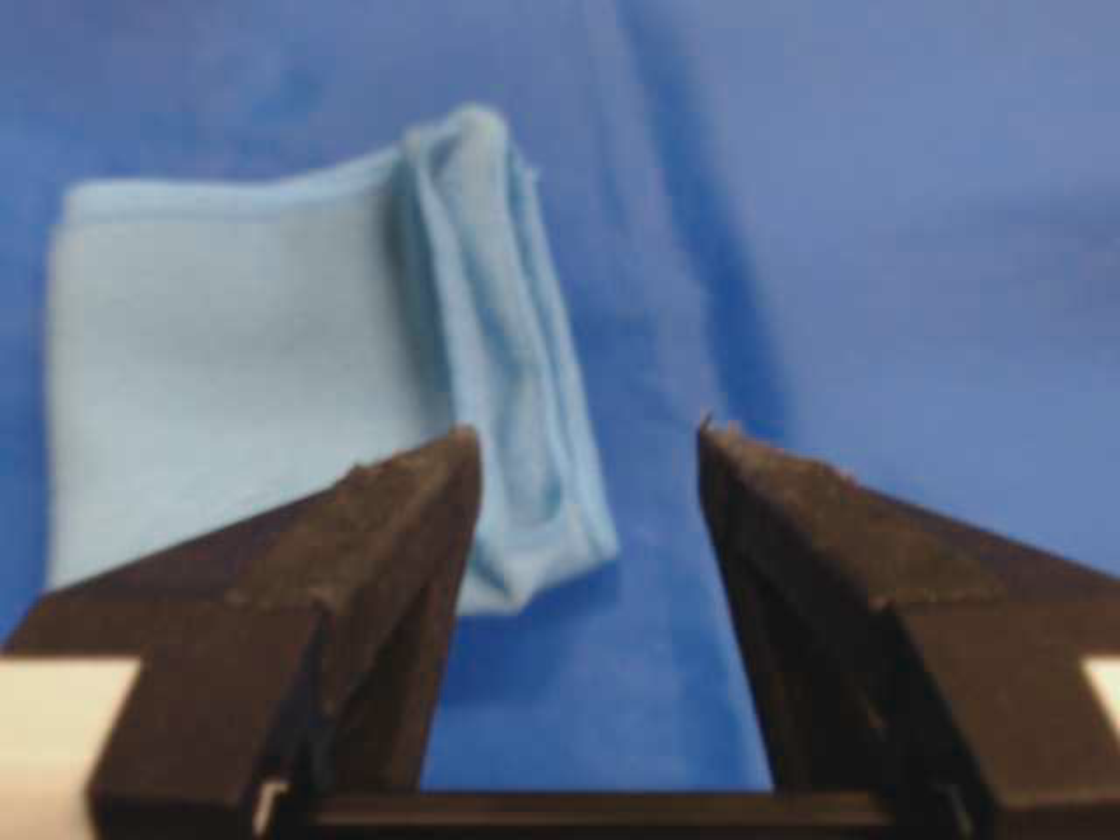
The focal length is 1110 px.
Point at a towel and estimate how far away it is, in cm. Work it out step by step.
Location: (258, 336)
Endpoints: (51, 446), (571, 342)
Apparent span = √((571 − 51)² + (446 − 342)²) = 530 px
Actual span ≈ 15.0 cm
Distance from the camera = focal length × actual span / apparent span = 1110 × 15.0 / 530 = 31.4 cm
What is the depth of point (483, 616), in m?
0.286
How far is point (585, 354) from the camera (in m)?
0.311
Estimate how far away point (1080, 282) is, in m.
0.306
